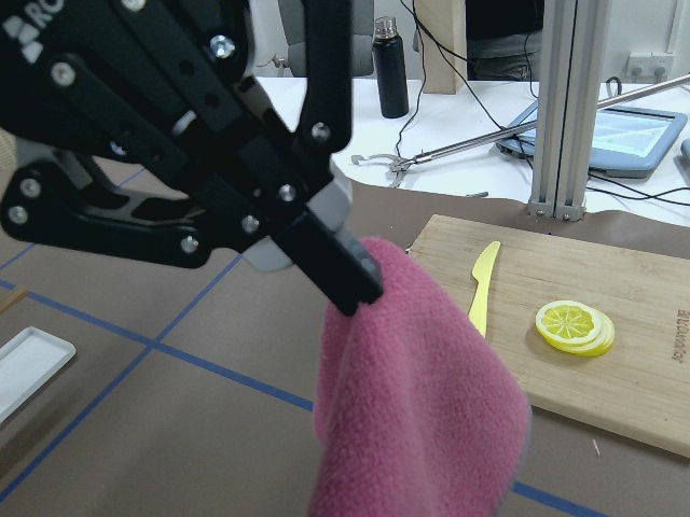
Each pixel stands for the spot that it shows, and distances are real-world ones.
The distance from the spot at pixel (x=519, y=347) to the spot at pixel (x=320, y=126) is 0.42 metres.
Between the spot at pixel (x=203, y=347) and the spot at pixel (x=404, y=424), the distance is 0.48 metres.
From the camera, the spot at pixel (x=203, y=347) is more distant than the spot at pixel (x=519, y=435) by 0.40 metres.
distance from the spot at pixel (x=483, y=423) to the spot at pixel (x=519, y=435) is roughly 0.02 metres
Between the spot at pixel (x=404, y=424) and the spot at pixel (x=519, y=347), the one more in the foreground is the spot at pixel (x=404, y=424).
The range from the camera to the spot at pixel (x=320, y=126) is 0.14 metres.
